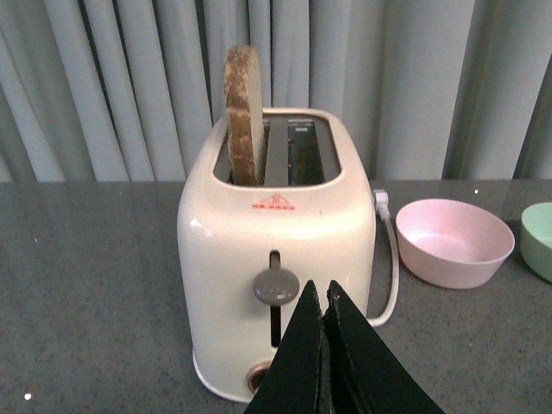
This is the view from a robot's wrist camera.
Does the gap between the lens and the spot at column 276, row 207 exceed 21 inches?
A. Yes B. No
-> B.
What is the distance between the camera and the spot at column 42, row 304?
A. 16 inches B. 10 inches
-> A.
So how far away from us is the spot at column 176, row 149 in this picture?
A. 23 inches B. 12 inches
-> A.
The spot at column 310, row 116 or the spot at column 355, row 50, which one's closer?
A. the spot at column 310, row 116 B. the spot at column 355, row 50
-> A.
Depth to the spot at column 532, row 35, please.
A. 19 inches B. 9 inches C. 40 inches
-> A.
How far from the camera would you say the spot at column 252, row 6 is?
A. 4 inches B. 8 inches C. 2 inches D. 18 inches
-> D.
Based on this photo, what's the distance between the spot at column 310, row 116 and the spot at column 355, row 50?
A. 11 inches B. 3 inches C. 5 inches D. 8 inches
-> D.
